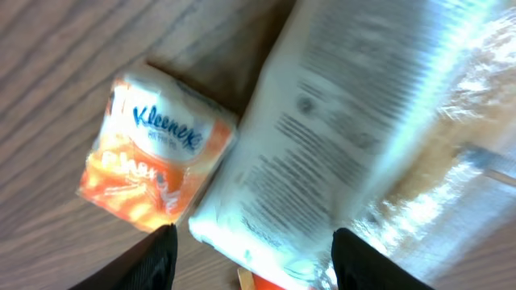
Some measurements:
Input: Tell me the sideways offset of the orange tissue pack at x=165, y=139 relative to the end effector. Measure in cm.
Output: 3.9 left
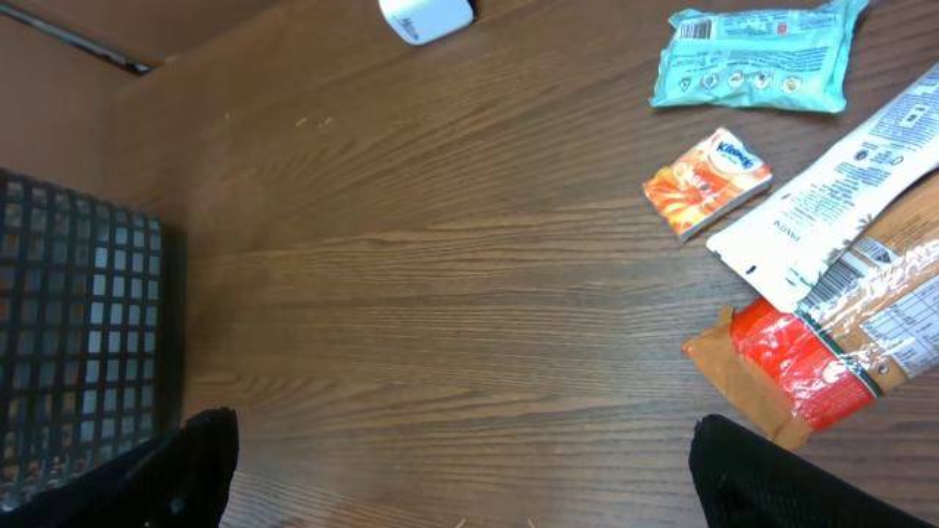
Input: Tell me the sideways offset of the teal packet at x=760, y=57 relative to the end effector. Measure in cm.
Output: 21.0 right
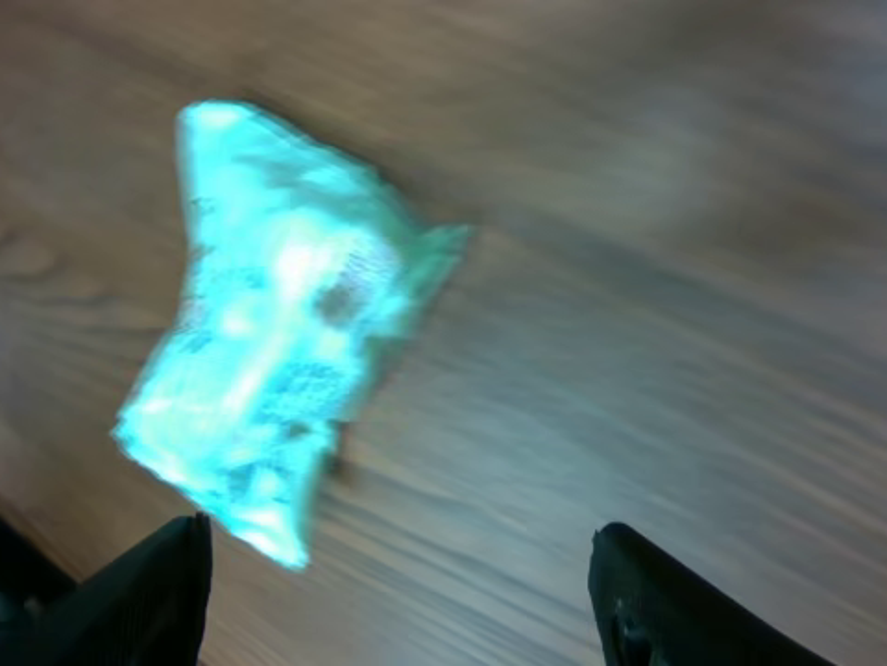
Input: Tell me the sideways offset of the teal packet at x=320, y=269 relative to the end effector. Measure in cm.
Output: 2.2 left
